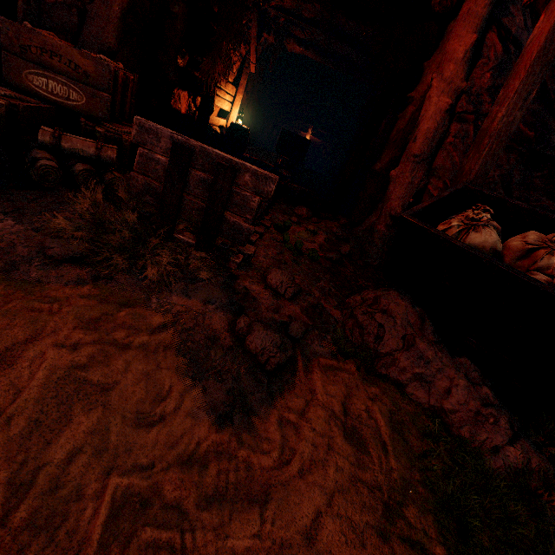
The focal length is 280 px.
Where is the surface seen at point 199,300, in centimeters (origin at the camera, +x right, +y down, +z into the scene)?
(-61, 18, 218)

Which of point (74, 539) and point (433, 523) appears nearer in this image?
point (74, 539)

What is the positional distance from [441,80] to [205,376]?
496 centimetres

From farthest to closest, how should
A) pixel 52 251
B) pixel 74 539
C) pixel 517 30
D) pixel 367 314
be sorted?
pixel 517 30 > pixel 367 314 > pixel 52 251 > pixel 74 539

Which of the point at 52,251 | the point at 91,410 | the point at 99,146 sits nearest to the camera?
the point at 91,410

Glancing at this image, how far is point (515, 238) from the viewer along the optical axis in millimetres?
2354

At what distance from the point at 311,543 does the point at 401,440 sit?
0.82 meters

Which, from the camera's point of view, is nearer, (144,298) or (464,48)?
(144,298)

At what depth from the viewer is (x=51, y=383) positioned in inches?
52.7

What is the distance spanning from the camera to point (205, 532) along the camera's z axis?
1202 millimetres

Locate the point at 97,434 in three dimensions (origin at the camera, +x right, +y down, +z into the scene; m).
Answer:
(-0.85, 0.74, 1.30)

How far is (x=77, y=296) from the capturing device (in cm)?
180

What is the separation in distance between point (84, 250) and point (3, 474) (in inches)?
52.5

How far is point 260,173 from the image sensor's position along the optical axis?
215cm

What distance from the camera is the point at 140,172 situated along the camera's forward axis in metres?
2.26

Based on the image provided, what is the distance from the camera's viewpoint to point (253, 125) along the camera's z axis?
13.3 metres

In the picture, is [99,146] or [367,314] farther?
[99,146]

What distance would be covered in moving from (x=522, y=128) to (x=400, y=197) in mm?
2458

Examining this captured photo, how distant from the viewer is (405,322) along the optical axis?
92.7 inches

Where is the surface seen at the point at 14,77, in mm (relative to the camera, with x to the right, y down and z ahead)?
(-2829, -2148, 2982)

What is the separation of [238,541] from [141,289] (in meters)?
1.60

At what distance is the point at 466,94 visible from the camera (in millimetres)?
4012

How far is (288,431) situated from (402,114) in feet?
18.5
